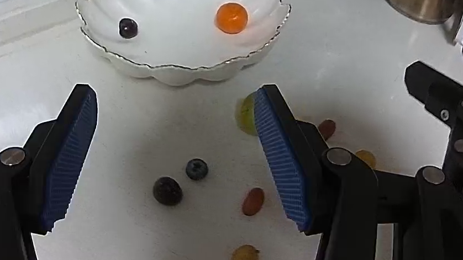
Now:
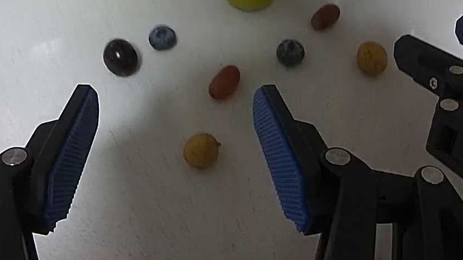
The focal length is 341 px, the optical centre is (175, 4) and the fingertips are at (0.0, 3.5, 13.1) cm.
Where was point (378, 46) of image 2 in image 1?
[369, 154]
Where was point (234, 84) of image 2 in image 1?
[261, 202]
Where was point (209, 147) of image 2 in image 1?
[251, 255]
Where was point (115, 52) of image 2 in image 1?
[163, 189]
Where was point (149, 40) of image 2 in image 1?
[185, 171]
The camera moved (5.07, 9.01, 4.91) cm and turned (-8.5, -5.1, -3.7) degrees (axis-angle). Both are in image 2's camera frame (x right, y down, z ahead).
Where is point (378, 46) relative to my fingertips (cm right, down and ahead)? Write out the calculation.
In image 1: (369, 154)
Lens distortion: too large to triangulate
Estimated depth: about 23.7 cm
Right of the camera: about 16.2 cm
Down from the camera: about 3.3 cm
From the fingertips = (right, down, depth) - fingertips = (16.2, 3.3, 23.7) - (0.0, 3.5, 13.1) = (16.2, -0.2, 10.6) cm
Between the fingers? no
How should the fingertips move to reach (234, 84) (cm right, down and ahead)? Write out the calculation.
In image 1: (261, 202)
Lens distortion: too large to triangulate
Estimated depth: about 23.6 cm
Right of the camera: about 4.2 cm
Down from the camera: about 5.7 cm
From the fingertips = (right, down, depth) - fingertips = (4.2, 5.7, 23.6) - (0.0, 3.5, 13.1) = (4.2, 2.2, 10.5) cm
Between the fingers? no
